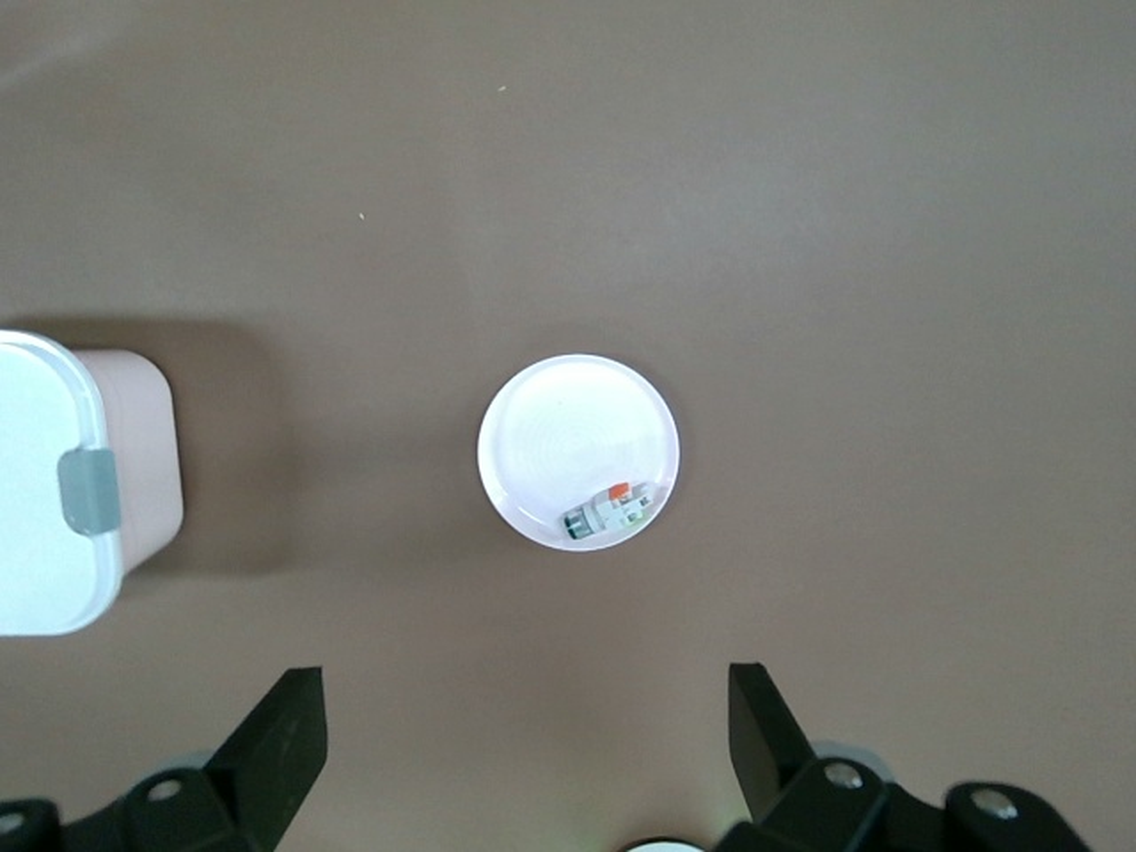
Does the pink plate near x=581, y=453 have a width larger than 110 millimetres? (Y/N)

Y

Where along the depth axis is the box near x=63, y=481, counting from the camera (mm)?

505 millimetres

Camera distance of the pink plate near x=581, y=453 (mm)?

645 millimetres

